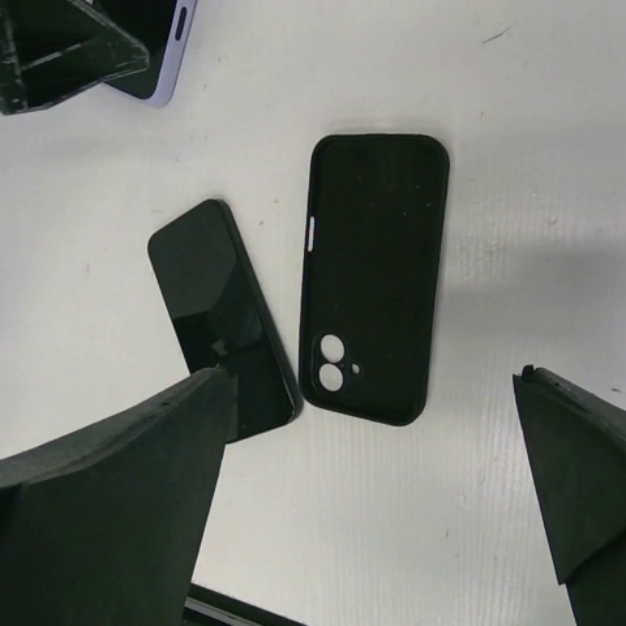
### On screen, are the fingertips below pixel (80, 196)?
Yes.

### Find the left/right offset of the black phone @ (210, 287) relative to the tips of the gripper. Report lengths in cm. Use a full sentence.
The sideways correction needed to align the end effector with the black phone @ (210, 287) is 10.4 centimeters left.

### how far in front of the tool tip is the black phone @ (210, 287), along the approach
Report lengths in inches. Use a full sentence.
Depth-wise, along the approach, the black phone @ (210, 287) lies in front of the fingers by 5.3 inches.

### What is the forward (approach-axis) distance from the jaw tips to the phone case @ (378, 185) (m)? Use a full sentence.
The axial distance from the jaws to the phone case @ (378, 185) is 0.139 meters.

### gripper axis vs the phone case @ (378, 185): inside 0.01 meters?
No.

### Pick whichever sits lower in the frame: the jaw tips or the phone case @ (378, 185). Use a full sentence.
The jaw tips are lower in the frame.

